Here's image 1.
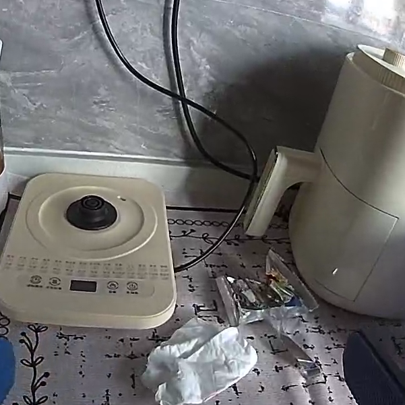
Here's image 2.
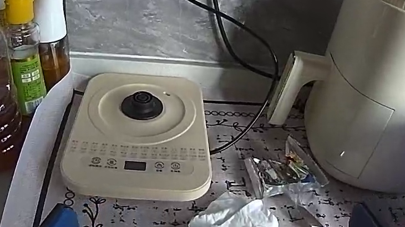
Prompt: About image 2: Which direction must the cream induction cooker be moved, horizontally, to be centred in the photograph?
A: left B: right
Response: B

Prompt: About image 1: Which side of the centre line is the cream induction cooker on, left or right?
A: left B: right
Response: A

